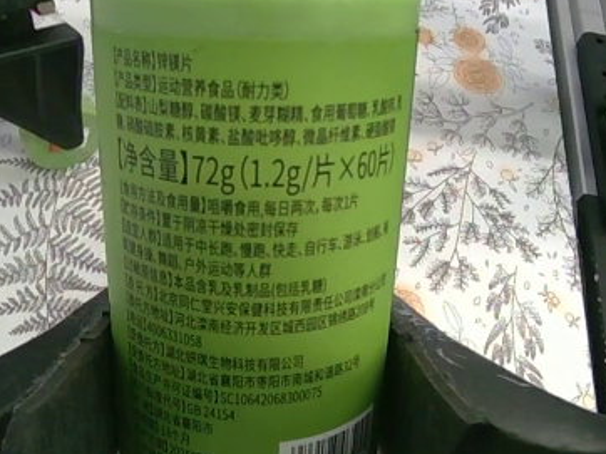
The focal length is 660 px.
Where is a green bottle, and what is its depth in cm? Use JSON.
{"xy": [256, 15], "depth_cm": 7.8}
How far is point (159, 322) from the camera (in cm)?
9.6
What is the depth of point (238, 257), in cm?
8.9
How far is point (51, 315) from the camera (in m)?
0.361
